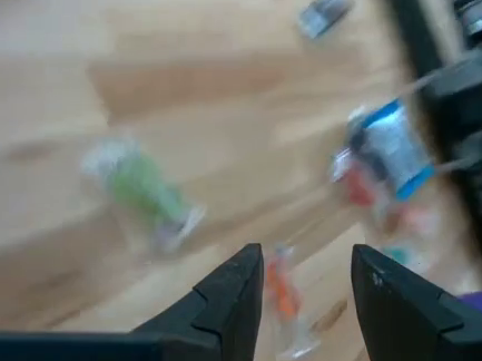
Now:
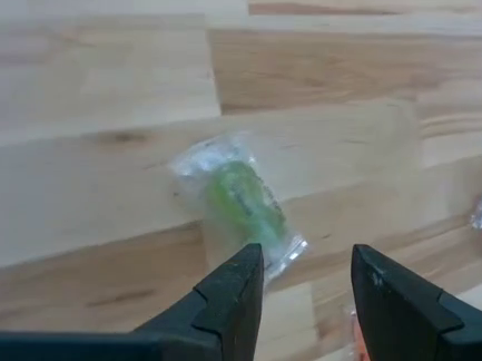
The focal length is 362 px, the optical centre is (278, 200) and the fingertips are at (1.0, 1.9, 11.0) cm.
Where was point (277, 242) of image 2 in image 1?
[179, 215]
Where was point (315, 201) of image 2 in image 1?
[202, 179]
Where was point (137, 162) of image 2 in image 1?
[47, 166]
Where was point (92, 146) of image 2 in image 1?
[5, 159]
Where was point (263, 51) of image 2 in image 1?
[133, 72]
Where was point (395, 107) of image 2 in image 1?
[247, 104]
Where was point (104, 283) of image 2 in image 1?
[35, 269]
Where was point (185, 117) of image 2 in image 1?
[80, 126]
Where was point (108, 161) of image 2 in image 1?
[21, 167]
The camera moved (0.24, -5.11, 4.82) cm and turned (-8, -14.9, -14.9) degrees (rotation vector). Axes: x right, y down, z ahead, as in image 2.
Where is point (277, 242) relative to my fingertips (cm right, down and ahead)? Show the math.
In image 1: (179, 215)
Lens distortion: small
Without the rotation = (179, 215) rotated by (8, 14.9, 14.9) degrees = (280, 152)
Disparity in y = 152 - 242 = -90 px
Pixels from centre = 152 - 200 = -48 px
Depth = (focal length × move down - pixels from centre × move ahead) / disparity = (362 × (-5.11) - (-48) × 4.82) / (-90) = (-1849.82 - (-231.36)) / (-90) = -1618.46 / (-90) = 18.0 cm
Right of the camera = (x - centre x) × depth / focal length = (277 - 278) × 18.0 / 362 = 0.0 cm
Down from the camera = (y - centre y) × depth / focal length = (242 - 200) × 18.0 / 362 = 2.1 cm
From the fingertips = (right, down, depth) - fingertips = (0.0, 2.1, 18.0) - (1.0, 1.9, 11.0) = (-1.0, 0.2, 7.0) cm
Would closing now pinch that exact spot? no
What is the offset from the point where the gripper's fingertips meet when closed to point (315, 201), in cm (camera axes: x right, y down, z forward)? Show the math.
In image 1: (202, 179)
Lens distortion: small
Without the rotation = (202, 179) rotated by (8, 14.9, 14.9) degrees = (310, 122)
Disparity in y = 122 - 201 = -79 px
Pixels from centre = 122 - 200 = -78 px
Depth = (focal length × move down - pixels from centre × move ahead) / disparity = (362 × (-5.11) - (-78) × 4.82) / (-79) = (-1849.82 - (-375.96)) / (-79) = -1473.86 / (-79) = 18.7 cm
Right of the camera = (x - centre x) × depth / focal length = (315 - 278) × 18.7 / 362 = 1.9 cm
Down from the camera = (y - centre y) × depth / focal length = (201 - 200) × 18.7 / 362 = 0.1 cm
From the fingertips = (right, down, depth) - fingertips = (1.9, 0.1, 18.7) - (1.0, 1.9, 11.0) = (0.9, -1.8, 7.7) cm
Would closing now pinch that exact spot? no
